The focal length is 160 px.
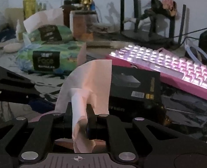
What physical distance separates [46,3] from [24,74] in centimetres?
103.3

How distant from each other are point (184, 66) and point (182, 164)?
32.6 cm

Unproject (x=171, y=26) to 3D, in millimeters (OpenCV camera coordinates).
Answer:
(271, -213, 580)

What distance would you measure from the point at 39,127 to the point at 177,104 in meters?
0.239

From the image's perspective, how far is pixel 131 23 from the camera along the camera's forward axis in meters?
0.667

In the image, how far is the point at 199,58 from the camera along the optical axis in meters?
0.435

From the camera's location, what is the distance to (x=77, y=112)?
10.0 centimetres

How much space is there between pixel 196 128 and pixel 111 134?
19.0cm

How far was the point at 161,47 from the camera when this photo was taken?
508 millimetres

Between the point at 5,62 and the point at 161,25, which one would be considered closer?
the point at 5,62

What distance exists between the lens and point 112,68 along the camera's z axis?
0.941 ft

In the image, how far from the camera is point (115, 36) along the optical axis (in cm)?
62.1

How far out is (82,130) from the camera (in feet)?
0.311

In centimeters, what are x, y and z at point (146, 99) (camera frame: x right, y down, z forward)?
(5.3, 2.0, 20.1)

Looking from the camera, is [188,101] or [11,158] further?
[188,101]

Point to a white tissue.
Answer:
(87, 81)

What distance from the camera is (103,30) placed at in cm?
69.8
